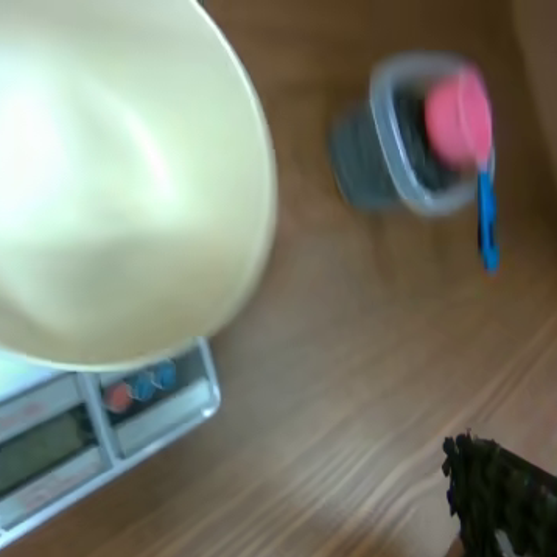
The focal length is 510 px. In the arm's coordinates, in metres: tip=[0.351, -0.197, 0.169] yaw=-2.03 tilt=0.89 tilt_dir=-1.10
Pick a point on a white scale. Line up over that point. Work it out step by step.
White scale: pixel (67, 425)
Going straight down, the gripper lands at: (7, 417)
Error right in the image ≈ 0.029 m
Error up in the image ≈ -0.005 m
Image right, in the arm's axes = (cos(yaw), sin(yaw)) = (cos(-2.03), sin(-2.03)) = (-0.443, -0.896)
Image up, in the arm's axes = (-sin(yaw), cos(yaw)) = (0.896, -0.443)
Move = error right * image right + error up * image up = 0.029 * (-0.443, -0.896) + (-0.005) * (0.896, -0.443) = (-0.017, -0.024) m
Target = tip + move = (0.351, -0.197) + (-0.017, -0.024) = (0.334, -0.221) m
Distance to move = sqrt((-0.017)^2 + (-0.024)^2) = 0.029 m
Already lined up (within 0.02 m)? 0.029 >= 0.02, so no
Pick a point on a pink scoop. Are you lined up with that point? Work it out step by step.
Pink scoop: pixel (459, 108)
Going straight down, the gripper lands at: (7, 417)
Error right in the image ≈ 0.302 m
Error up in the image ≈ 0.234 m
Image right, in the arm's axes = (cos(yaw), sin(yaw)) = (cos(-2.03), sin(-2.03)) = (-0.443, -0.896)
Image up, in the arm's axes = (-sin(yaw), cos(yaw)) = (0.896, -0.443)
Move = error right * image right + error up * image up = 0.302 * (-0.443, -0.896) + 0.234 * (0.896, -0.443) = (0.076, -0.374) m
Target = tip + move = (0.351, -0.197) + (0.076, -0.374) = (0.427, -0.571) m
Distance to move = sqrt(0.076^2 + (-0.374)^2) = 0.382 m
Lined up (within 0.02 m)? 0.382 >= 0.02, so no
